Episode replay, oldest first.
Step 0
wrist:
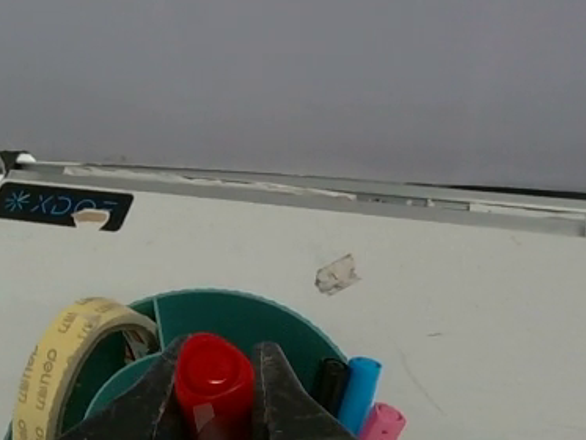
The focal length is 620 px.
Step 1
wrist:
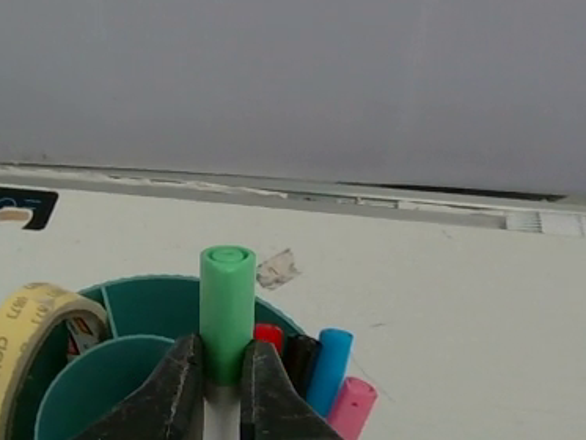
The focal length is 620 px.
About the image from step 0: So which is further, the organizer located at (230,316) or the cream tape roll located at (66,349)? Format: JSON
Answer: {"value": "organizer"}
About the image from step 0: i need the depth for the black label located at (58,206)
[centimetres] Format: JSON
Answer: {"value_cm": 44.1}
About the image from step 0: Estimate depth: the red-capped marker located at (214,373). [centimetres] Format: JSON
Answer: {"value_cm": 11.1}
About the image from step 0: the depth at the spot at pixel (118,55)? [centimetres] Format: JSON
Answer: {"value_cm": 40.4}
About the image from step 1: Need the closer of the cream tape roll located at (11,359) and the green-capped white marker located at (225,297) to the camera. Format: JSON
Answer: {"value": "green-capped white marker"}
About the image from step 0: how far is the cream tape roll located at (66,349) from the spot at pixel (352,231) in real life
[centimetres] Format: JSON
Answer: {"value_cm": 22.5}
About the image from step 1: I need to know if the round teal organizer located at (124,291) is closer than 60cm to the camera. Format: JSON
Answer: {"value": true}
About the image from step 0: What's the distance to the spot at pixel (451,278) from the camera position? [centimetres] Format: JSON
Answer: {"value_cm": 37.4}
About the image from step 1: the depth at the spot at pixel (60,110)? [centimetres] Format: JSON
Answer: {"value_cm": 41.9}
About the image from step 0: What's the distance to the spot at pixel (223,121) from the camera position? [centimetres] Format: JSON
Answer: {"value_cm": 43.5}
